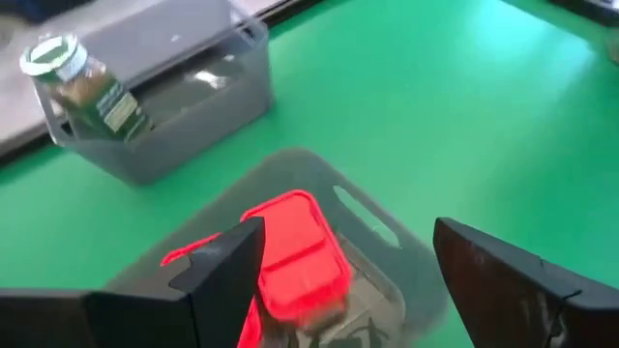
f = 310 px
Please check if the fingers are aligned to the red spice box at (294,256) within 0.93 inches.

No

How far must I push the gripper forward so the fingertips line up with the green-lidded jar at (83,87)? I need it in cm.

17 centimetres

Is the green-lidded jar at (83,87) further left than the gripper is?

Yes

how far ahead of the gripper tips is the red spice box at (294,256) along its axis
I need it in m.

0.04 metres

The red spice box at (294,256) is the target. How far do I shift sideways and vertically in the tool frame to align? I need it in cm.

Left by 2 centimetres; down by 4 centimetres

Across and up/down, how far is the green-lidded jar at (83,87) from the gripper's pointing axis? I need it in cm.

Left by 20 centimetres; up by 4 centimetres

